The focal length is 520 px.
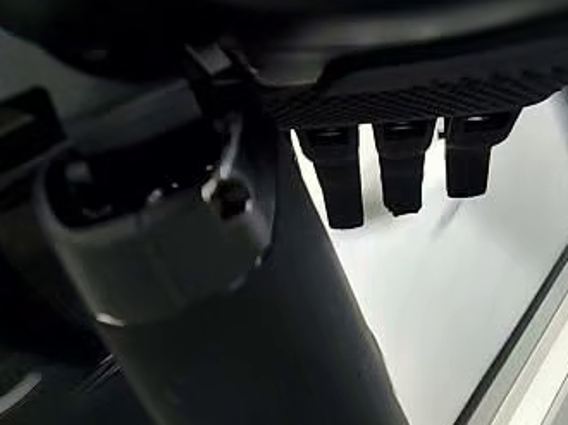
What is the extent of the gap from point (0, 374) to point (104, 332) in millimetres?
133

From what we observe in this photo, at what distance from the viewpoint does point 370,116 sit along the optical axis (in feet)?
0.25

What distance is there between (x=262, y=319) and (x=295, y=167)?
0.02 m

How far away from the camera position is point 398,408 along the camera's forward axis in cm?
7.7

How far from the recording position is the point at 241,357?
62 millimetres

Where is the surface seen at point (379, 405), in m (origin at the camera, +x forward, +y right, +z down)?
(0.071, 0.014, 0.028)

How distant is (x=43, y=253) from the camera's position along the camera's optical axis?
179 mm

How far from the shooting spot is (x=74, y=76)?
0.06 meters

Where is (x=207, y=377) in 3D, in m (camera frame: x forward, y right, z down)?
(0.063, -0.009, 0.020)

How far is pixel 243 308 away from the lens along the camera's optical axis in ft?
0.20

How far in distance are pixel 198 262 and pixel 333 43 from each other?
27 mm

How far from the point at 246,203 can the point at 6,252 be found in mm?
143

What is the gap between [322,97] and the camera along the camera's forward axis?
0.221 feet

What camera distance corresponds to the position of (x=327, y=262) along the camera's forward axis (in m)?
0.07

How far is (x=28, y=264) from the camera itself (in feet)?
0.58

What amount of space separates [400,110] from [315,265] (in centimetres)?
2.7

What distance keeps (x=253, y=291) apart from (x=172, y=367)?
14 mm

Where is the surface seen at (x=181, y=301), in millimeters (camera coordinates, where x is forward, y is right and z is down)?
(59, -12, 10)
